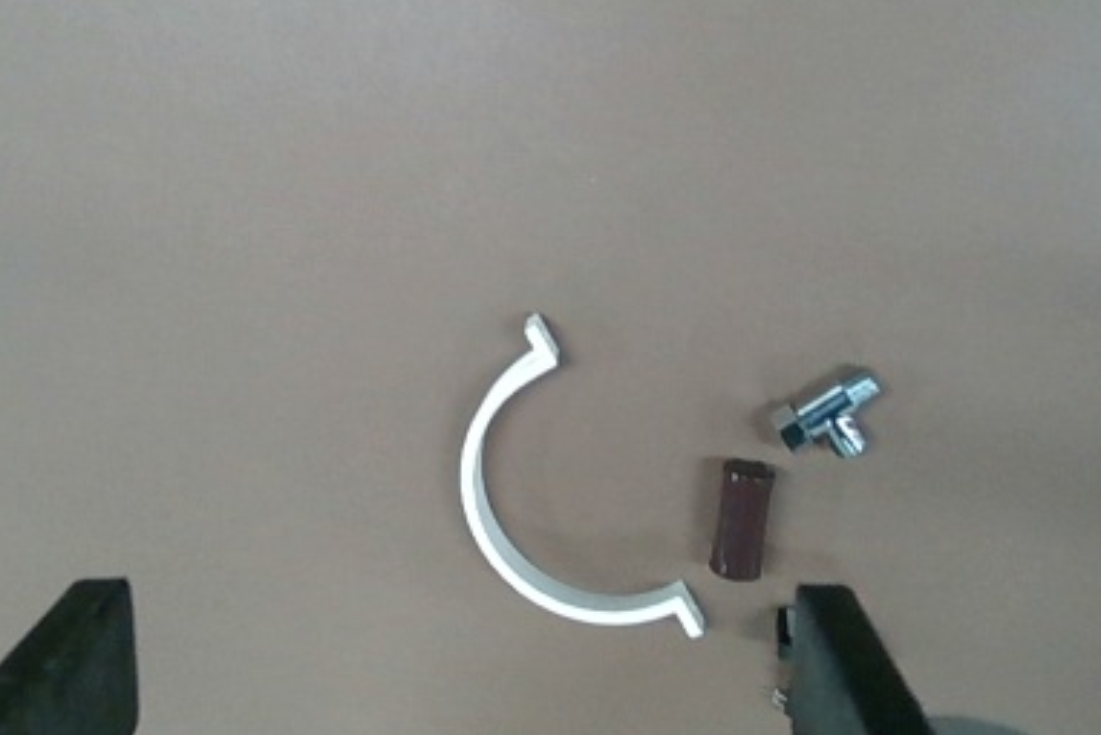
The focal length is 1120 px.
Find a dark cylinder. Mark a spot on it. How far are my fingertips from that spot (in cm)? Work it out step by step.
Where the fingertips would meet: at (463, 648), depth ≈ 16.4 cm
Dark cylinder: at (745, 479), depth ≈ 60.7 cm
Ahead = object depth - fingertip depth = 60.7 - 16.4 = 44.3 cm
Right of the fingertips ≈ 12.5 cm
Down from the fingertips ≈ 7.6 cm
Total distance = √(ahead² + right² + down²) = √(44.3² + 12.5² + 7.6²) = 46.7 cm
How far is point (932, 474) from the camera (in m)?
0.615
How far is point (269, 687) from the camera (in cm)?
68.7
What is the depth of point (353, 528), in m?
0.666
